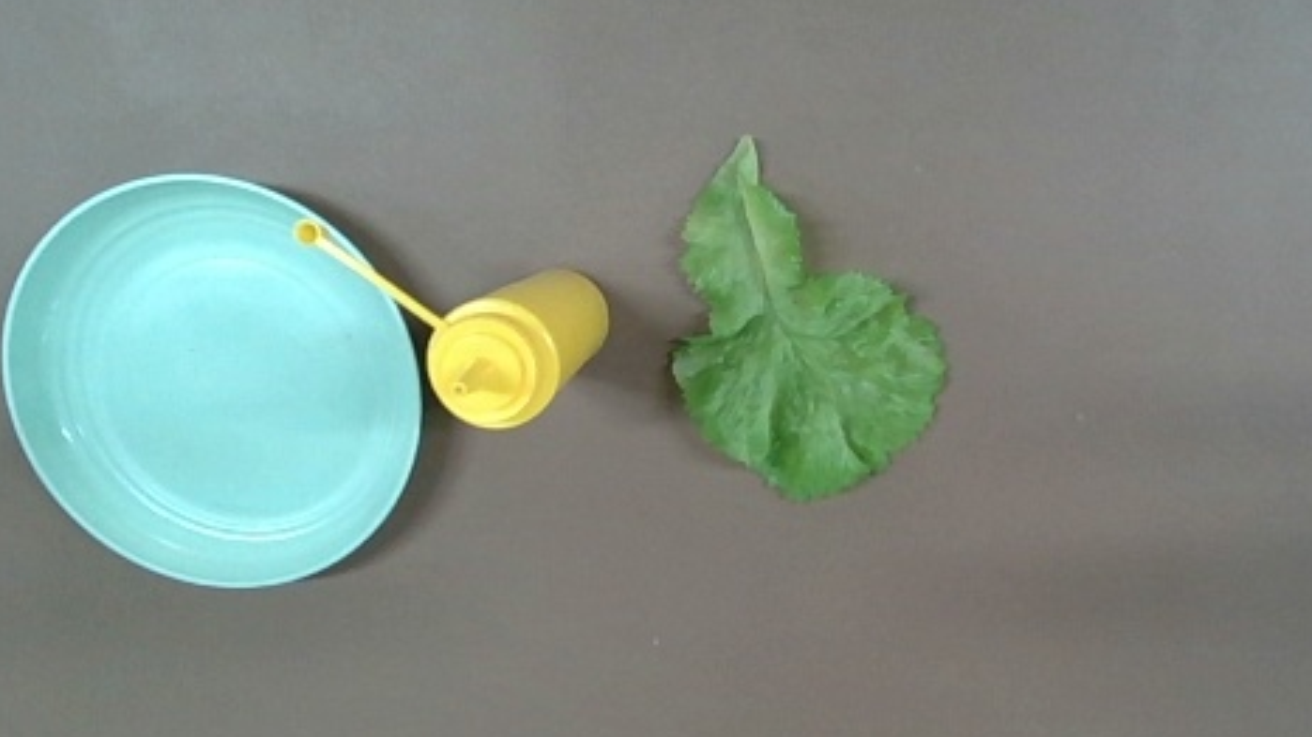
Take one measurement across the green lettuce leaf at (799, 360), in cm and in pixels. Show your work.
Actual span ≈ 14.4 cm
Edges: (685, 245), (894, 457)
Apparent span = √((894 − 685)² + (457 − 245)²) = 298 px
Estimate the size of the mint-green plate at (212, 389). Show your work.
Actual span ≈ 19.8 cm
Edges: (71, 215), (347, 553)
Apparent span = √((347 − 71)² + (553 − 215)²) = 436 px
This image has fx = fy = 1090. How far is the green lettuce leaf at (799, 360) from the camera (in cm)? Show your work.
Distance from the camera = focal length × actual span / apparent span = 1090 × 14.4 / 298 = 52.7 cm
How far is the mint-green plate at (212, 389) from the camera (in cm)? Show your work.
Distance from the camera = focal length × actual span / apparent span = 1090 × 19.8 / 436 = 49.5 cm
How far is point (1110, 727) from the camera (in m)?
0.572
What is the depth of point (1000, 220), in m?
0.514
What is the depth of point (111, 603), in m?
0.563
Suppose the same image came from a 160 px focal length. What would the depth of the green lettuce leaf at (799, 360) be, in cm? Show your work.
Distance from the camera = focal length × actual span / apparent span = 160 × 14.4 / 298 = 7.7 cm
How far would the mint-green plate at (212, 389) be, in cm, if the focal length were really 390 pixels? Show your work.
Distance from the camera = focal length × actual span / apparent span = 390 × 19.8 / 436 = 17.7 cm
